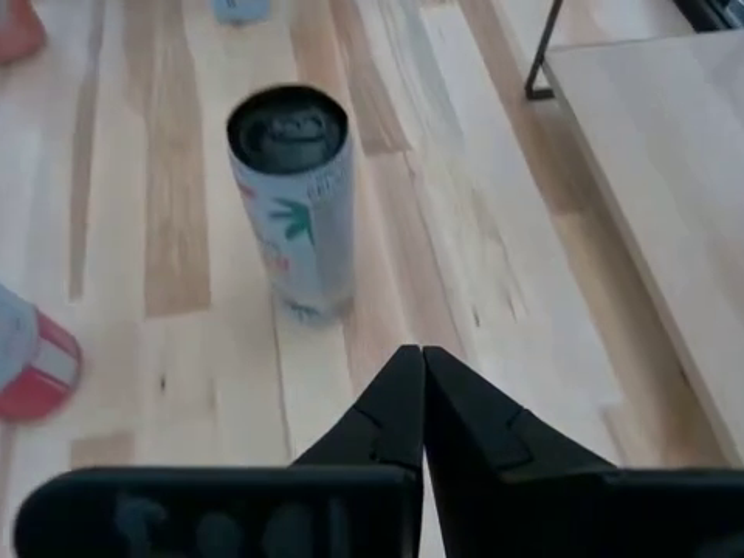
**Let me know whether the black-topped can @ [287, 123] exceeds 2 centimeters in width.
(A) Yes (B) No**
A

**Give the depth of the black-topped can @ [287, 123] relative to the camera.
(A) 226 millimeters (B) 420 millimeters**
A

